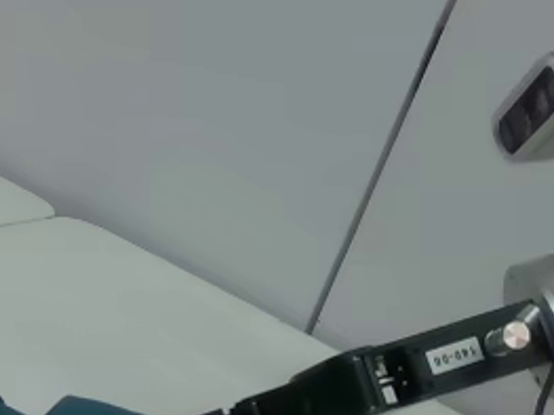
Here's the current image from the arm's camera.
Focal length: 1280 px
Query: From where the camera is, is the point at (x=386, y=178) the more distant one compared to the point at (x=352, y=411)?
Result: yes
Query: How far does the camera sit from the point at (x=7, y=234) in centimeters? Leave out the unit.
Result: 78.7
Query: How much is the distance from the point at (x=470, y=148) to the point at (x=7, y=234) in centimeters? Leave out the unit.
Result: 29.0
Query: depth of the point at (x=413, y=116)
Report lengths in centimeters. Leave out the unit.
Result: 81.2
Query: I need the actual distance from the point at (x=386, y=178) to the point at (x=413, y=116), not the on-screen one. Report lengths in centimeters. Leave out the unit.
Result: 4.2
